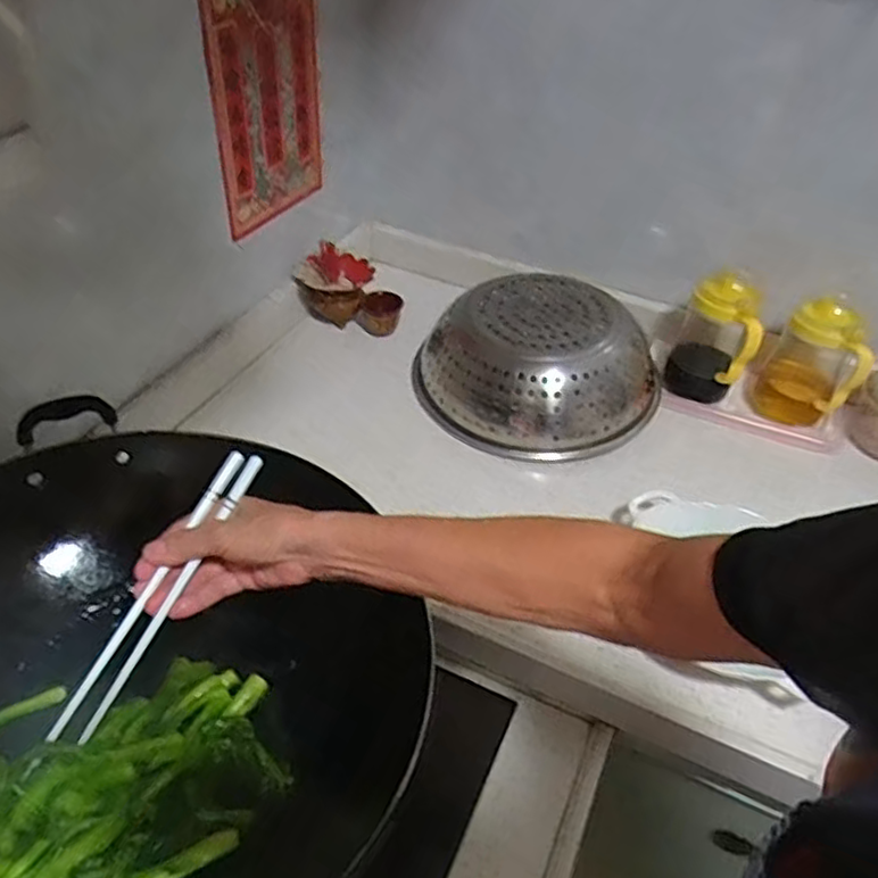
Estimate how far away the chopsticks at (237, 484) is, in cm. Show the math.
Opposite edges: (240, 452), (51, 743)
Physical span ≈ 23.8 cm
Apparent span = √((240 − 51)² + (743 − 452)²) = 347 px
Focal length ≈ 720 px
Depth = focal length × physical span ÷ apparent span = 720 × 23.8 ÷ 347 = 49.4 cm
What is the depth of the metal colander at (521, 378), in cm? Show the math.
Opposite edges: (412, 372), (658, 372)
Physical span ≈ 30.5 cm
Apparent span = 658 − 412 = 246 px
Depth = focal length × physical span ÷ apparent span = 720 × 30.5 ÷ 246 = 89.3 cm
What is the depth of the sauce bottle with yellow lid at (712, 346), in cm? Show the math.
Opposite edges: (741, 276), (687, 400)
Physical span ≈ 16.8 cm
Apparent span = √((741 − 687)² + (400 − 276)²) = 135 px
Depth = focal length × physical span ÷ apparent span = 720 × 16.8 ÷ 135 = 89.6 cm
